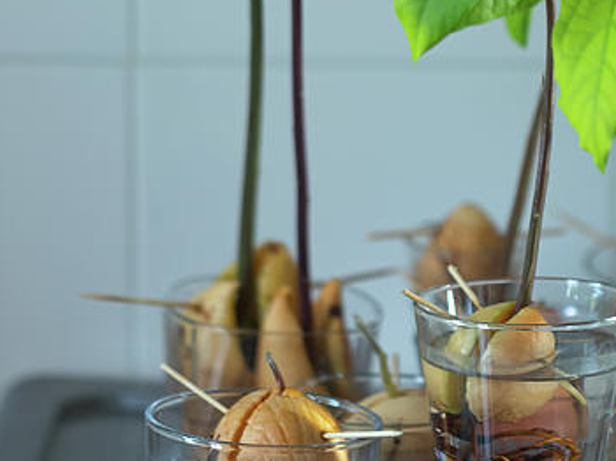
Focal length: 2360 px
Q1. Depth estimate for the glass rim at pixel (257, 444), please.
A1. ~771 mm.

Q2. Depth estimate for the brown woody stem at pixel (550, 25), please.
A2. ~774 mm.

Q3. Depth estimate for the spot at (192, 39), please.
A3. ~1082 mm.

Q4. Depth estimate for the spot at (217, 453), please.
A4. ~773 mm.

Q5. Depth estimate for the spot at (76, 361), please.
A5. ~1112 mm.

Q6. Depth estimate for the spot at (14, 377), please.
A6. ~1116 mm.

